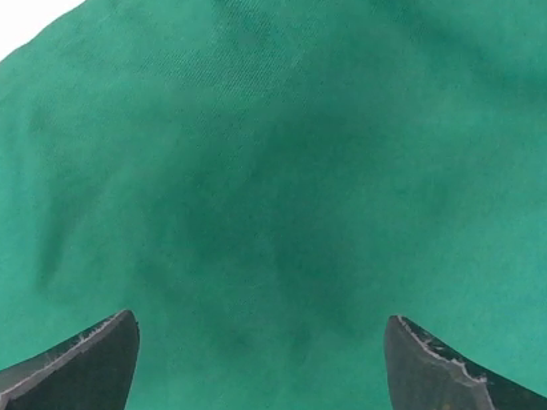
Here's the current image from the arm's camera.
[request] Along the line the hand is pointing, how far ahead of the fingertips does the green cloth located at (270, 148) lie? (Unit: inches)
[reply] 2 in
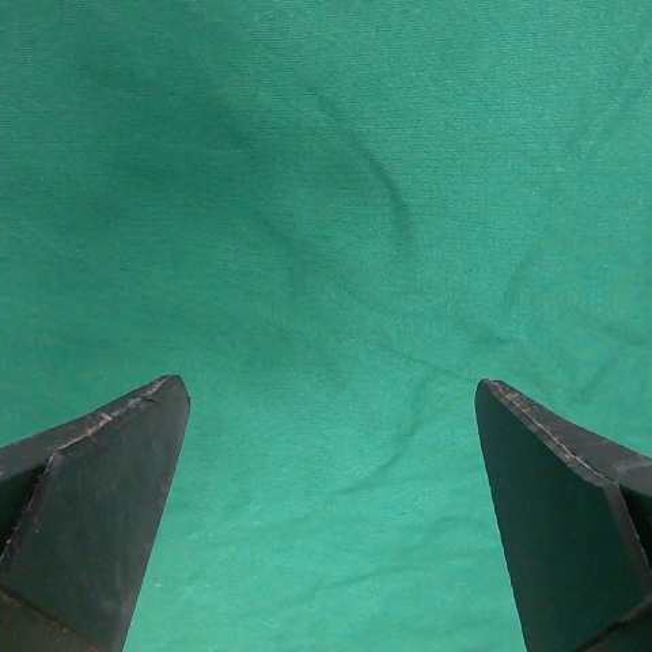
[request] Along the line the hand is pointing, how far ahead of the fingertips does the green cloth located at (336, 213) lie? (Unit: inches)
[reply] 3 in
